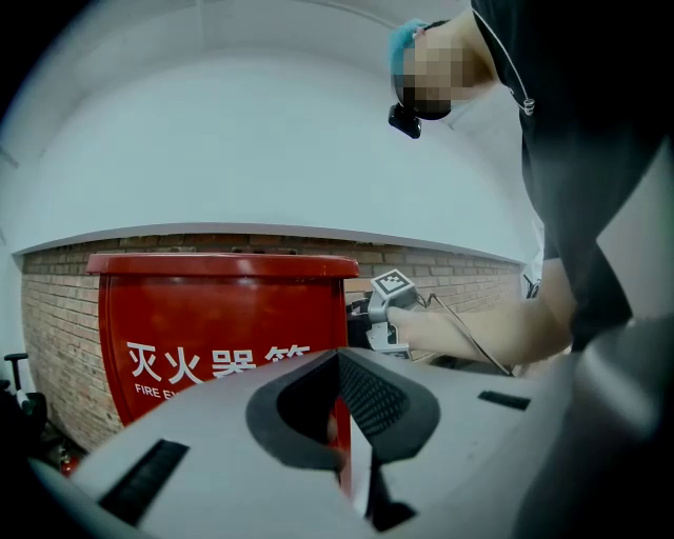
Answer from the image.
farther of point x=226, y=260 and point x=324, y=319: point x=324, y=319
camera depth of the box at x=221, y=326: 133 mm
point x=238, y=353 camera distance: 134 mm
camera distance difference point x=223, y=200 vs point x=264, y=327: 214 mm
